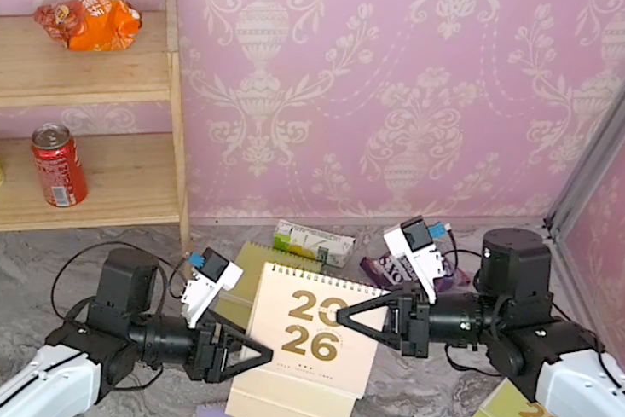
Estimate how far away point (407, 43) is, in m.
0.975
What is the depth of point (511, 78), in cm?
102.6
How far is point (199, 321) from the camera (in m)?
0.736
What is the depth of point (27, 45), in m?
0.853
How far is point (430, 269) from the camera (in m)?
0.704
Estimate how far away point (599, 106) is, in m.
1.059
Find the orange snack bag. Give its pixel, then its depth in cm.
(107, 21), 78.2 cm
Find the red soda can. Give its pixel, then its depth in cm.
(60, 163), 88.3 cm
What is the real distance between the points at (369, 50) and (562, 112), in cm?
36.4
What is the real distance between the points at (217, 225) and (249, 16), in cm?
41.7
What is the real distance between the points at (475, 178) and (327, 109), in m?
0.335
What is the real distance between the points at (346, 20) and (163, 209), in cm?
39.3
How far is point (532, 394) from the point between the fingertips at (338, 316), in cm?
22.2
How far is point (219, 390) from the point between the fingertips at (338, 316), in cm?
32.3
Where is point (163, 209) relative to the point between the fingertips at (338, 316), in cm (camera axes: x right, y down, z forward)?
-22.4, -15.0, 20.4
